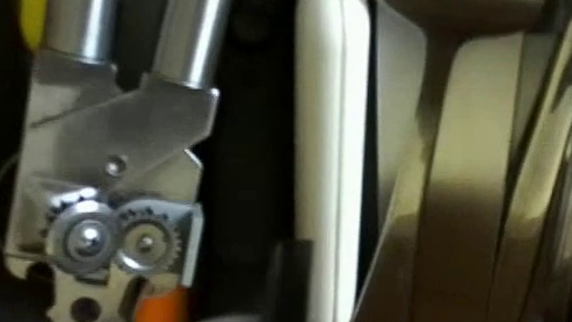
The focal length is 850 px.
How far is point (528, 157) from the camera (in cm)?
22.9
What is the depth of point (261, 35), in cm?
23.8
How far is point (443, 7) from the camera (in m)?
0.211
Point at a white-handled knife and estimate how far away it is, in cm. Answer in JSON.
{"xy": [334, 133], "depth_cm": 23.2}
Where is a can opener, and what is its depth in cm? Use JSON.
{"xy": [113, 133], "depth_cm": 22.8}
